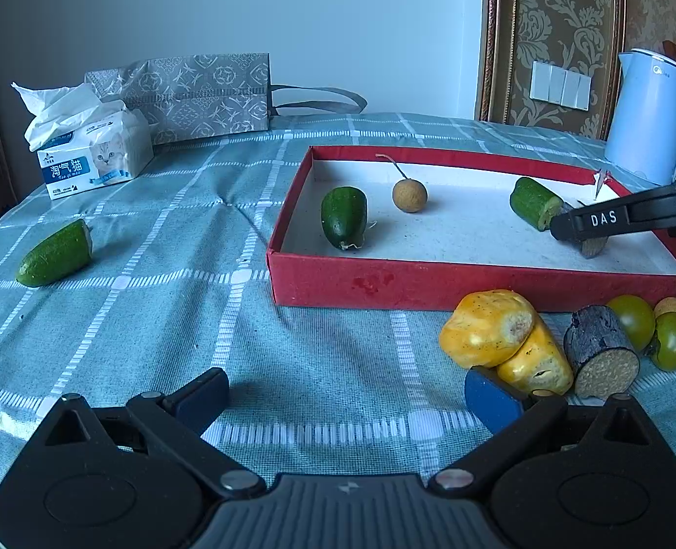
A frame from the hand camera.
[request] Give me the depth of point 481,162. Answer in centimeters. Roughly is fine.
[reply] ~33 cm.
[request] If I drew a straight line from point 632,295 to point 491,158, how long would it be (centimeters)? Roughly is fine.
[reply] ~21 cm.
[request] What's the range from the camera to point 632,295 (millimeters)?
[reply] ~155 mm.
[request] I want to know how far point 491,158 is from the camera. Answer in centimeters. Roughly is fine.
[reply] ~33 cm.
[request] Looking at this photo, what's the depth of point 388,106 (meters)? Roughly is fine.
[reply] ~0.73 m.
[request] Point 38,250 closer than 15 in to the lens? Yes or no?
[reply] Yes.
